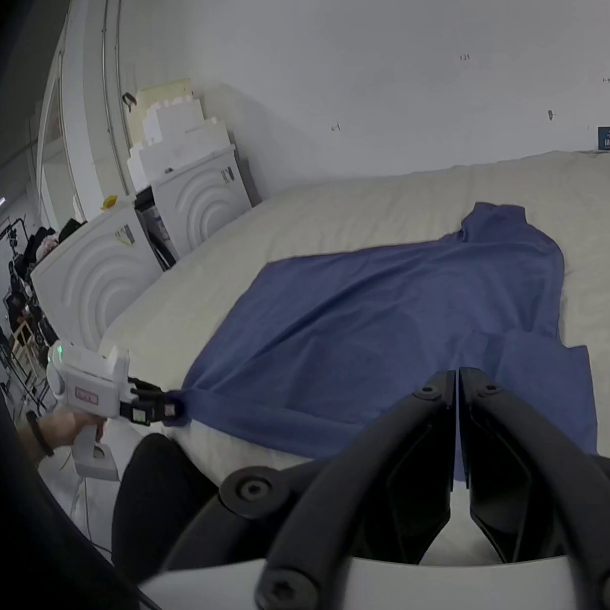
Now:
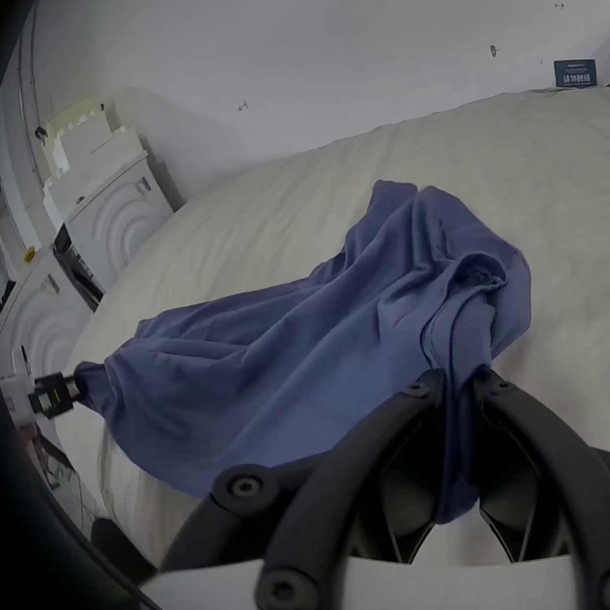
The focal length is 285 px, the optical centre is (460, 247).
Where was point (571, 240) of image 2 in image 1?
[594, 254]
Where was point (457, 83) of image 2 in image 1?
[518, 138]
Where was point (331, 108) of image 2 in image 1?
[413, 144]
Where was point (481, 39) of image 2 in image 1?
[541, 104]
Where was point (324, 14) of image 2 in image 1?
[416, 64]
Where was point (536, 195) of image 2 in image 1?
[576, 229]
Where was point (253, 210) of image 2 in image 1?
[358, 215]
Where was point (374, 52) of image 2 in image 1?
[455, 104]
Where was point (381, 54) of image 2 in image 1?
[460, 106]
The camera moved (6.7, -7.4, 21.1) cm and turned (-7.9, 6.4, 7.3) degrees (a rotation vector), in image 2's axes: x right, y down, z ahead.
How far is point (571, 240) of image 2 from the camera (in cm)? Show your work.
In image 1: (594, 254)
Lens distortion: too large to triangulate
Depth ≈ 28.9 cm
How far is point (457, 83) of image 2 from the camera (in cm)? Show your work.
In image 1: (518, 138)
Lens distortion: too large to triangulate
Depth ≈ 91.0 cm
